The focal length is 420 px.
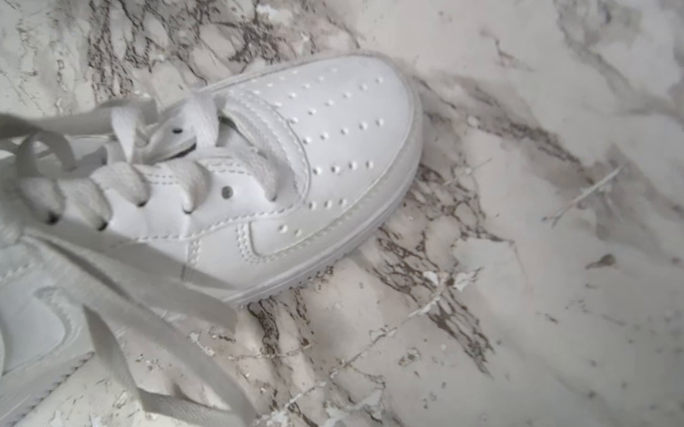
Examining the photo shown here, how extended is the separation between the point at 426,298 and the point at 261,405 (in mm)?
87

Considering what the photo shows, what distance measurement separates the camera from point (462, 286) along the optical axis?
0.204 meters

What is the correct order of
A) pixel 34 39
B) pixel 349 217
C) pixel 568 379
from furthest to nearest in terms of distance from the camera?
pixel 34 39 > pixel 568 379 > pixel 349 217

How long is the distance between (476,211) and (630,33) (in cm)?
13.0

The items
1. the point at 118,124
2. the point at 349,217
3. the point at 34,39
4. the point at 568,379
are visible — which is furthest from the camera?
the point at 34,39

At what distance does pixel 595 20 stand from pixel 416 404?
0.703ft

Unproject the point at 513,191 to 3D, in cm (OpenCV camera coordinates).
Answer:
(7.8, -0.8, 22.4)

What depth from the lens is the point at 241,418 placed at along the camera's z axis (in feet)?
0.535

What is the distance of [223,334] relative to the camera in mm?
180

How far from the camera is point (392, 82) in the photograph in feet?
0.603

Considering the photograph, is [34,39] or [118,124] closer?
[118,124]

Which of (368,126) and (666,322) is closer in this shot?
(368,126)

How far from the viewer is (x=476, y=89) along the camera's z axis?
0.792ft

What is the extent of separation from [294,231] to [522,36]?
175 millimetres

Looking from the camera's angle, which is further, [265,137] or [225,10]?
[225,10]

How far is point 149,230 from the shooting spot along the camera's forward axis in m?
0.130

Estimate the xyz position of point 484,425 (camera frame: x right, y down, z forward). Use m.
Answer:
(0.057, 0.083, 0.184)

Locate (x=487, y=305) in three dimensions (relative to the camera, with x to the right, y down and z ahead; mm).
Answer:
(62, 39, 202)

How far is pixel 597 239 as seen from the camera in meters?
0.220

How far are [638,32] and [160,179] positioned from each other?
261mm

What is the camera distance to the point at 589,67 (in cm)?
25.4

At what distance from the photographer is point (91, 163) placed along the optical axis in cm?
13.2

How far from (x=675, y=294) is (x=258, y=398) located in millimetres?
188
